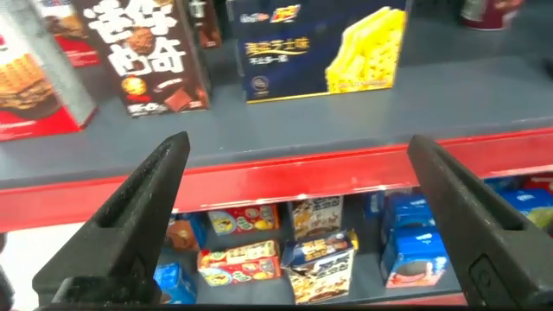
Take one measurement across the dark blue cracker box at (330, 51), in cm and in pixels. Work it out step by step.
Real size ~ 15.2 cm
Edge pixels: (238, 51), (400, 51)
Apparent size = 400 - 238 = 162 px
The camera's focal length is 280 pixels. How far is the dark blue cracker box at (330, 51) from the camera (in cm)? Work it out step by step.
Depth = focal length * real size / apparent size = 280 * 15.2 / 162 = 26.3 cm
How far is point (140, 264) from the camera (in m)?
0.080
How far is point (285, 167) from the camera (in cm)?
23.3
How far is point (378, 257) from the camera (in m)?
0.553
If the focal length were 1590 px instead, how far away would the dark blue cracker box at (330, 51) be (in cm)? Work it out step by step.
Depth = focal length * real size / apparent size = 1590 * 15.2 / 162 = 149.2 cm
